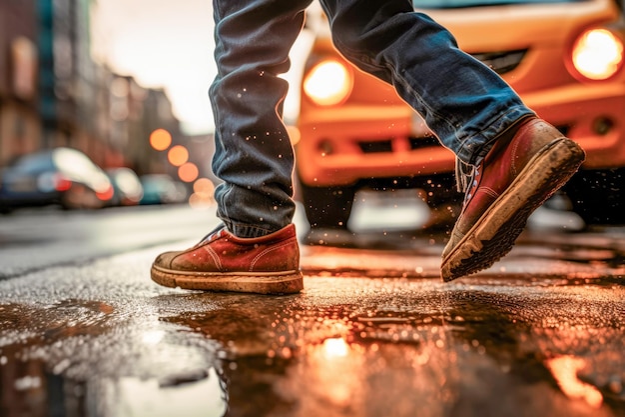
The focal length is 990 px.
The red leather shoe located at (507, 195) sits 1.56 meters from the camera.
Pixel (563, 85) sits 2.48 meters from the camera.
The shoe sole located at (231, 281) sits 1.68 meters from the camera.
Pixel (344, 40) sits 1.70 meters from the camera.
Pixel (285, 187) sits 1.69 meters from the camera.
